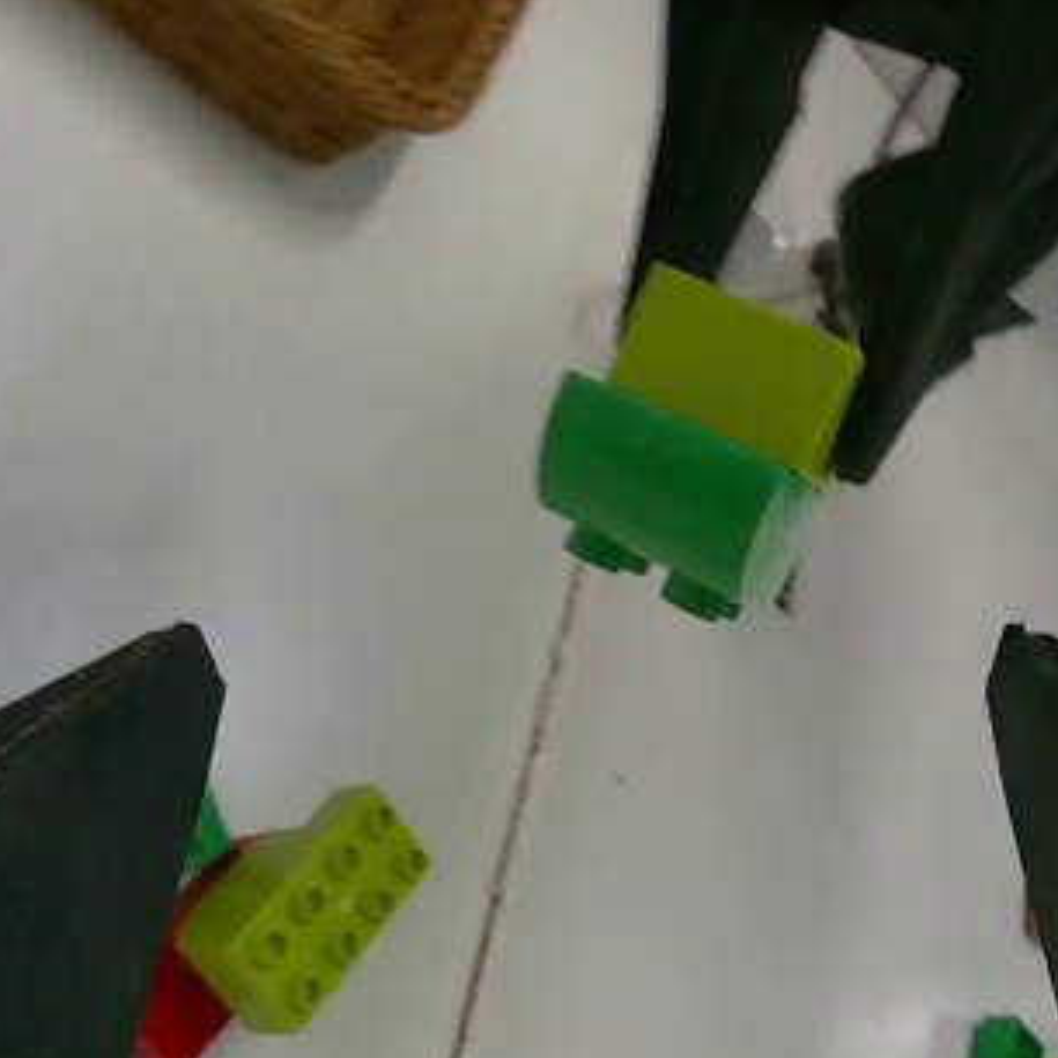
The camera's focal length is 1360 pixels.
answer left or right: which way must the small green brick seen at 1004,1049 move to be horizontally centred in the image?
left
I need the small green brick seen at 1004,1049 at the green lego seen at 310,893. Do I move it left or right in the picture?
left
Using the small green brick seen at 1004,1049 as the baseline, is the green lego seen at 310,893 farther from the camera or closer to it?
closer
